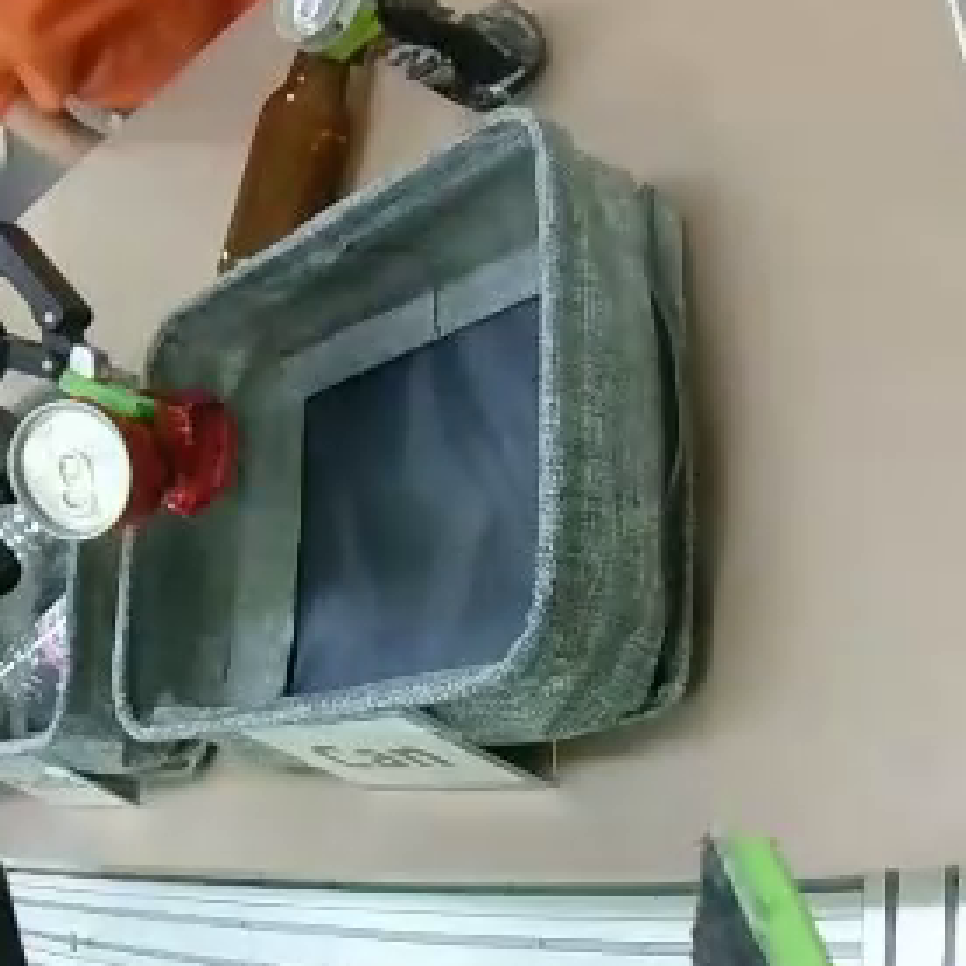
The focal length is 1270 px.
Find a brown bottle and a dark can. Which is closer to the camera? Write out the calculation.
Brown bottle: pixel (302, 138), depth: about 69.0 cm
Dark can: pixel (348, 5), depth: about 51.6 cm
Depths: 51.6 < 69.0
Answer: dark can
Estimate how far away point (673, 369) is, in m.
0.45
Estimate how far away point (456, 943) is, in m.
0.71
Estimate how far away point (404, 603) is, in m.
0.57
